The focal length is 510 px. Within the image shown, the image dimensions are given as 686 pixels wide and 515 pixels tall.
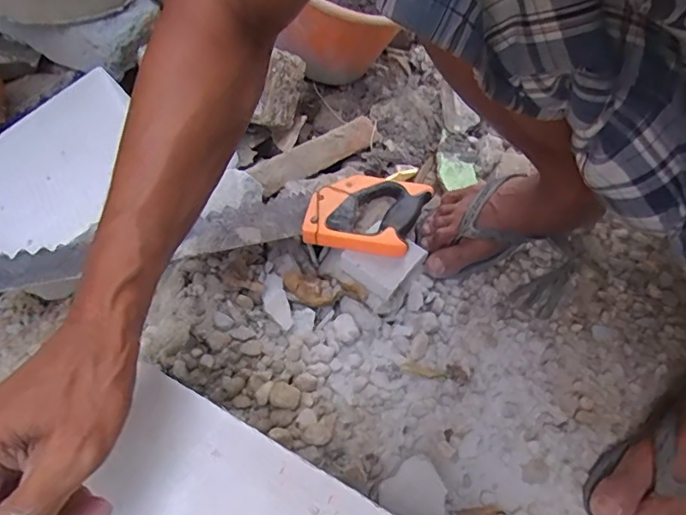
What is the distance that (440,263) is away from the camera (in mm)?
609

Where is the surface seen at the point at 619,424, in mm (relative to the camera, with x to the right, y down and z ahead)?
(282, 170, 519)

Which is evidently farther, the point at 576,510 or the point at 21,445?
the point at 576,510

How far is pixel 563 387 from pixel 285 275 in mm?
325

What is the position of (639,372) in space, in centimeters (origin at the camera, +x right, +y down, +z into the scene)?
(32.0, 12.4, 55.0)

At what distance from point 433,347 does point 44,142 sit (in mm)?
504

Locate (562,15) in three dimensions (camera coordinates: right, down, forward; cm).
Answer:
(11.9, -13.1, 27.5)

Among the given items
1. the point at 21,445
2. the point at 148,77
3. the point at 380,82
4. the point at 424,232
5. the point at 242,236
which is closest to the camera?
the point at 21,445

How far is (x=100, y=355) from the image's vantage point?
0.279 m

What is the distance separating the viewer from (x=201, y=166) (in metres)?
0.349

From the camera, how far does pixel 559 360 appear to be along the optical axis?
21.67 inches

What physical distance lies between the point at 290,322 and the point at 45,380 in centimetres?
30.9

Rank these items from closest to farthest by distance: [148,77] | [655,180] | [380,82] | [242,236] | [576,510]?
[148,77] < [655,180] < [576,510] < [242,236] < [380,82]

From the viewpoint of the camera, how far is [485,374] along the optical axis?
0.546 meters

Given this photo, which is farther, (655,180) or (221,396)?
(221,396)

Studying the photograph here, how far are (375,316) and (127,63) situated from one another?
482 mm

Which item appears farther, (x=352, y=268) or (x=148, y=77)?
(x=352, y=268)

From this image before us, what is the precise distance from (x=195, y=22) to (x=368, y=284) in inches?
12.56

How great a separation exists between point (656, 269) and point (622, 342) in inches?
4.66

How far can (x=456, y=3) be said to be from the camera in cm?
27.3

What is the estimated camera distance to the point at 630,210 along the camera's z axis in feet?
1.531

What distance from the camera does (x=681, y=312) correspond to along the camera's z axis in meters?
0.592

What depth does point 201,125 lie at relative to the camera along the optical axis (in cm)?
34.7
